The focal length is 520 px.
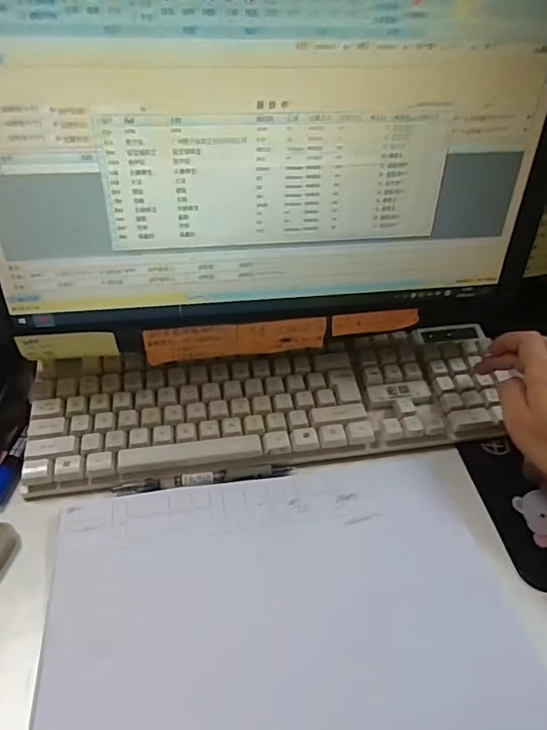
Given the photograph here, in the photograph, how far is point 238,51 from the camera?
1.072 feet

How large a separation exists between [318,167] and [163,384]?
0.728 ft

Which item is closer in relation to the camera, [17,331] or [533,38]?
[533,38]

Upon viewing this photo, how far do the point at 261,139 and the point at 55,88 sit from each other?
13.3 centimetres

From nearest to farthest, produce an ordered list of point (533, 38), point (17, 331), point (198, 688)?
point (198, 688) → point (533, 38) → point (17, 331)

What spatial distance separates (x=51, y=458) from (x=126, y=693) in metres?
0.18

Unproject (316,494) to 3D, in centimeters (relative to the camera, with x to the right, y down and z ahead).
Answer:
(3.4, 10.2, 41.0)

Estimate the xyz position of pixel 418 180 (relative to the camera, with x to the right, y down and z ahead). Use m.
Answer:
(0.109, -0.140, 0.393)

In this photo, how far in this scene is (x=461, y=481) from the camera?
0.43m

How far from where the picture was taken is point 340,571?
1.194 ft

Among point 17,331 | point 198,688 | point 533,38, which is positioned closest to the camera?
point 198,688

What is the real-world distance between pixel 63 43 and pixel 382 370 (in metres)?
0.34

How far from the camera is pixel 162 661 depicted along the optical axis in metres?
0.32

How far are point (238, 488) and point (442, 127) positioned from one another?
0.31m

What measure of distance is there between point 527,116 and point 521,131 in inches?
0.42

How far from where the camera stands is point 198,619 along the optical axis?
34.1cm

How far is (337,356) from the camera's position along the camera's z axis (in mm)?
487

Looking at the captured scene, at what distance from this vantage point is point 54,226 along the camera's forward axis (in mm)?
372

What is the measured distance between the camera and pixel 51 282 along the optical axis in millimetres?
392

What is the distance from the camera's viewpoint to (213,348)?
0.44 metres

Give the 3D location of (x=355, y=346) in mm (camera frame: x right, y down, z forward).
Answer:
(79, -18, 498)

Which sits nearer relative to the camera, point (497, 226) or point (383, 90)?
point (383, 90)

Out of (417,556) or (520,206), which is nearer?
(417,556)
